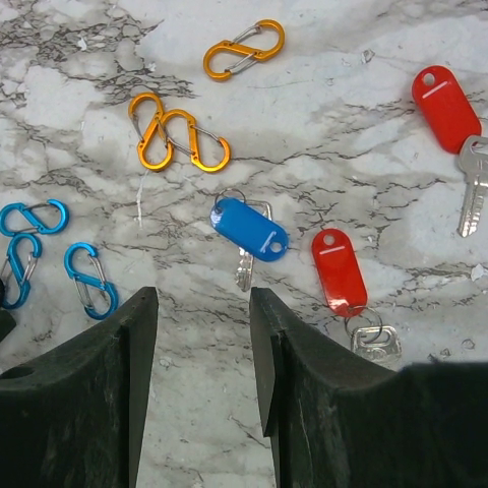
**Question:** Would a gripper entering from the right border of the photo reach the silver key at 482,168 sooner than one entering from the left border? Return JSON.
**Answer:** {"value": "yes"}

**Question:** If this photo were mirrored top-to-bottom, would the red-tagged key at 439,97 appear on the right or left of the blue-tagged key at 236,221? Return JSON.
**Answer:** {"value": "right"}

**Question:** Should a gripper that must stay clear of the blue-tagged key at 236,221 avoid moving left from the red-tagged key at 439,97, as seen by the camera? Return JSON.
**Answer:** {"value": "yes"}

